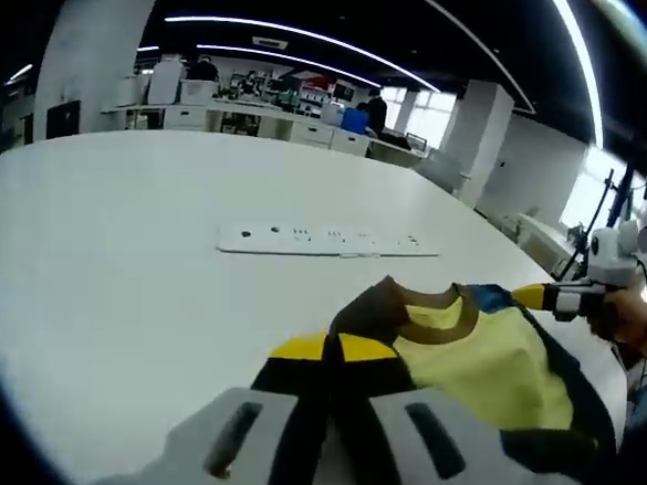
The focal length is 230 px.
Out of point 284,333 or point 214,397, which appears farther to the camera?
point 284,333

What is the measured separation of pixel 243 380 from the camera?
11.1 centimetres

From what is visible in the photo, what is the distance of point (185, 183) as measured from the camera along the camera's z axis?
0.291 metres

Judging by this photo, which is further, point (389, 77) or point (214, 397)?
point (389, 77)

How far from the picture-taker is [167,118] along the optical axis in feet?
4.398

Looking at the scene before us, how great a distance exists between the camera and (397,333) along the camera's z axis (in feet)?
0.508

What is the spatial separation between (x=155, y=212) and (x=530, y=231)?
227.4cm

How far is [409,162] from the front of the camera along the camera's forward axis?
8.546 feet

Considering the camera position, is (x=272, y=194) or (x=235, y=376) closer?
(x=235, y=376)

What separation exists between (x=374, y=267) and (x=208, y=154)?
412 mm

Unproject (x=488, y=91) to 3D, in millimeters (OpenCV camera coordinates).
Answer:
(2916, -2680, 2690)

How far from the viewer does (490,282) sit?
0.939ft

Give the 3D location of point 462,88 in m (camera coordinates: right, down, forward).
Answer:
(3.051, -3.373, 3.610)

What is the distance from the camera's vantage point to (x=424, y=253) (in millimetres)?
301

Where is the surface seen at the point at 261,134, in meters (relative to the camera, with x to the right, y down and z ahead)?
(-1.163, -2.002, 3.897)

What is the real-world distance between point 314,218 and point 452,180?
259.4 centimetres

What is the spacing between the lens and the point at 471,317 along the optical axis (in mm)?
185

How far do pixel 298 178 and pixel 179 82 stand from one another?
1.836 meters

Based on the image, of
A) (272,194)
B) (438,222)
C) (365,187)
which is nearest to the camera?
(272,194)

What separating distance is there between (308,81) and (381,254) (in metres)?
6.302

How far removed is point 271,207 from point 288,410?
0.267m

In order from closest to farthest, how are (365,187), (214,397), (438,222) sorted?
(214,397)
(438,222)
(365,187)

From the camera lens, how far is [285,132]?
2047 mm
